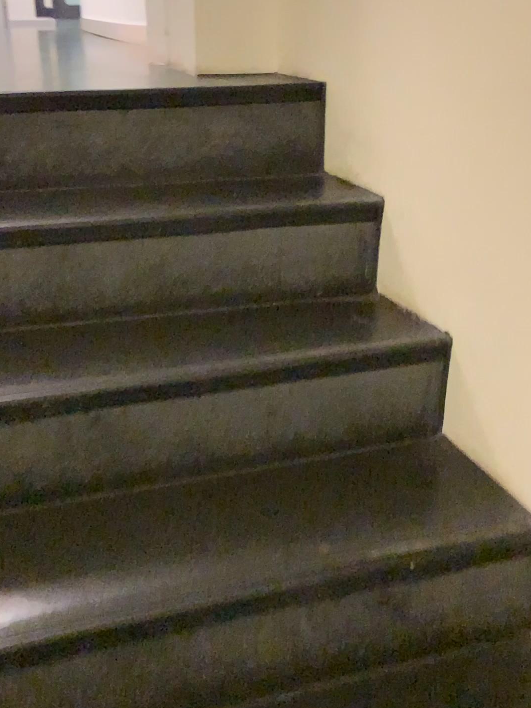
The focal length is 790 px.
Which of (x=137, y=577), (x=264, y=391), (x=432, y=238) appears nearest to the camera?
(x=137, y=577)

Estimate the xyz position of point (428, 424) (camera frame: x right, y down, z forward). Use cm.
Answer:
(26, 11, 127)

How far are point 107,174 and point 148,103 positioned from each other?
6.1 inches

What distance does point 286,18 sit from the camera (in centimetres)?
170

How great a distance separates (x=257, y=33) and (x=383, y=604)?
128cm

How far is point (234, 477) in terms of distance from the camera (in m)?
1.17

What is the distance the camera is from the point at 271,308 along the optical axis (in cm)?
138

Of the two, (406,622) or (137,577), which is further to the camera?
(406,622)

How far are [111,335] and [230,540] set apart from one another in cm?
42

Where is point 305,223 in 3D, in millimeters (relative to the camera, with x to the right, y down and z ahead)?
(68, -224, 1362)

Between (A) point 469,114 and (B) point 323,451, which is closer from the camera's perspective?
(A) point 469,114

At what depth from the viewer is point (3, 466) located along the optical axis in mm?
1063

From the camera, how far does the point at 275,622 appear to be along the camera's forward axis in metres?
0.96

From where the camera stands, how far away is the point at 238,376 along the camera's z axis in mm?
1149

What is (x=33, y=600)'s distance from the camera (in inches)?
36.2

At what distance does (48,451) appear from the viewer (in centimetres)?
108

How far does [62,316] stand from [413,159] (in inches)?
24.2

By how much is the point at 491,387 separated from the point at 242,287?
46 cm

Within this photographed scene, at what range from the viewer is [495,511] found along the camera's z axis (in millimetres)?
1094

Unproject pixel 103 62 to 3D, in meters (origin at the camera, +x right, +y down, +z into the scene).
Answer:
(-0.43, -0.77, 2.09)

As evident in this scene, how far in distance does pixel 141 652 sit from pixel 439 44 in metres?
0.92

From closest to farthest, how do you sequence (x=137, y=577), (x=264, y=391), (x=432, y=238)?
(x=137, y=577)
(x=264, y=391)
(x=432, y=238)

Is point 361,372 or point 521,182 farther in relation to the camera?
point 361,372
